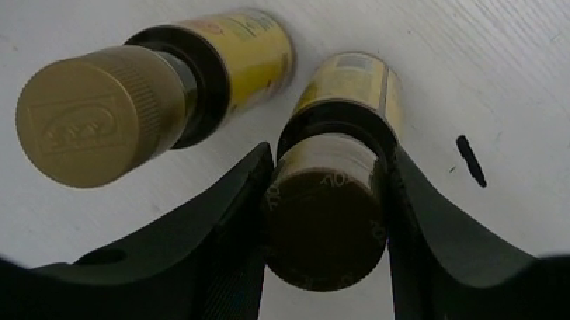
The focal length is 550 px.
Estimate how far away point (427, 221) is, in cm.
9.2
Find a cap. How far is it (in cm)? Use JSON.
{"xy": [103, 111], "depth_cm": 11.4}
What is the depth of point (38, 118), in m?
0.12
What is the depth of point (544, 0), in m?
0.25
